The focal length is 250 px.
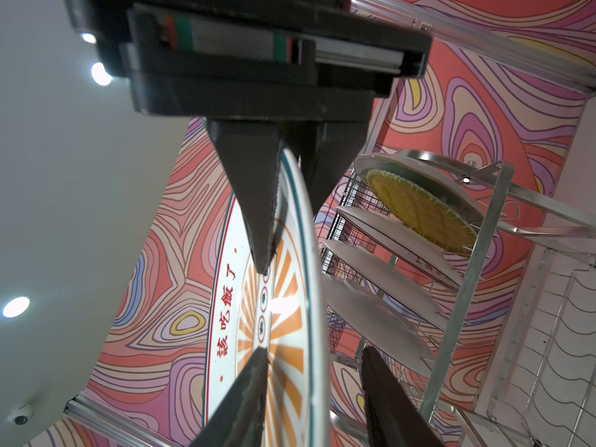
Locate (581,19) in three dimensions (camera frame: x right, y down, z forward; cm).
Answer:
(57.2, -38.4, 45.9)

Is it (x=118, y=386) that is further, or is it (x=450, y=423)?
(x=118, y=386)

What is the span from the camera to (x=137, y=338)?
0.748m

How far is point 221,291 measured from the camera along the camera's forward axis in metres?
0.184

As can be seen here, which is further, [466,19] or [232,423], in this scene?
[466,19]

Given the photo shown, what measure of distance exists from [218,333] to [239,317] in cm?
2.4

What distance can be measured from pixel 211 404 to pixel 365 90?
16.6 cm

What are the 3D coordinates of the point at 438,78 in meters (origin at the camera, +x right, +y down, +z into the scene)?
(0.367, -0.353, 0.623)

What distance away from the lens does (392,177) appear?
0.287 metres

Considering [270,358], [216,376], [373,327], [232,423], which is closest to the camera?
[232,423]

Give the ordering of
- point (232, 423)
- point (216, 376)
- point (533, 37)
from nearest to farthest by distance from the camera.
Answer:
1. point (232, 423)
2. point (216, 376)
3. point (533, 37)

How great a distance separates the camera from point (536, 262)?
532 mm

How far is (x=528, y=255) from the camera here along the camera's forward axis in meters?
0.578

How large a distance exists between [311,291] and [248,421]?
0.042 meters

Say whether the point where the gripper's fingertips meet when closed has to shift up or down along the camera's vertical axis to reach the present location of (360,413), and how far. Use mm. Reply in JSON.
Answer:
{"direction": "down", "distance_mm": 411}

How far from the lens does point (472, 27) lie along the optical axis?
57.2 cm

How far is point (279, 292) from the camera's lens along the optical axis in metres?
0.101

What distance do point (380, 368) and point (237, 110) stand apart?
0.274 ft

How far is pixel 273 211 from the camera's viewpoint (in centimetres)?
9.7

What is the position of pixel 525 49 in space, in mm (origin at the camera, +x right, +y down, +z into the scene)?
(547, -391, 558)

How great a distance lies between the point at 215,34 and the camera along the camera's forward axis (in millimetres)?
59

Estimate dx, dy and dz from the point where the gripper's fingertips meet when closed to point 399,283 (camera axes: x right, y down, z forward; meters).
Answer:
(0.103, 0.010, 0.165)

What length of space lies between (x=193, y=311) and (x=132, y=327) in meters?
0.189

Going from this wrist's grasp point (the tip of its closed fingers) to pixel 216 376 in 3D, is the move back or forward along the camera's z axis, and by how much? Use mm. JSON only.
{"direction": "forward", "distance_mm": 52}

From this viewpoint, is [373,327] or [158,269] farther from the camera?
[158,269]

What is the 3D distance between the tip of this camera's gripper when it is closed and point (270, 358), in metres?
0.018

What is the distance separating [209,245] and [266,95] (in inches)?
27.72
